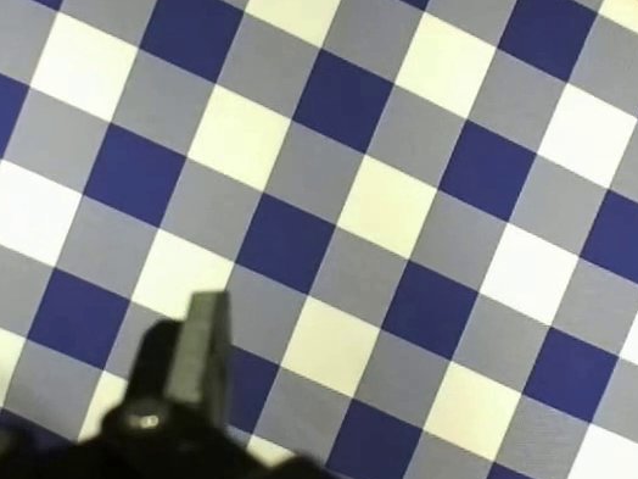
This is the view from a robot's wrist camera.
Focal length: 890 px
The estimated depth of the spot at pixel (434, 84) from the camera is 48.4 centimetres.
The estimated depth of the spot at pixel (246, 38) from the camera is 47.3 centimetres.
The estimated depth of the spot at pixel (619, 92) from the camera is 49.3 centimetres.
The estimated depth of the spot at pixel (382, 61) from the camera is 48.0 centimetres.
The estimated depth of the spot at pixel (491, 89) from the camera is 48.7 centimetres.
